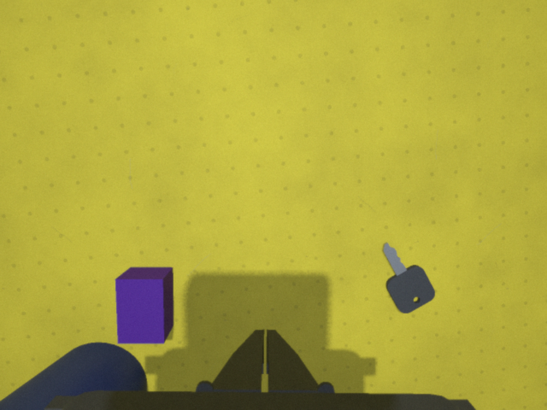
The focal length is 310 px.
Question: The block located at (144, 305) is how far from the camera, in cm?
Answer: Approx. 16.0 cm.

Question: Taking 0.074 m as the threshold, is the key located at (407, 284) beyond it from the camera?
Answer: Yep.

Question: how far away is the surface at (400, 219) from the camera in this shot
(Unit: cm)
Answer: Approx. 18.2 cm.

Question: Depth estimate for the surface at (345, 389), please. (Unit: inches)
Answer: Approx. 7.6 in.

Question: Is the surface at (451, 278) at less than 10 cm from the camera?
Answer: Nope.

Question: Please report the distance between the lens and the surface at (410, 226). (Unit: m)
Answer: Approx. 0.182 m.

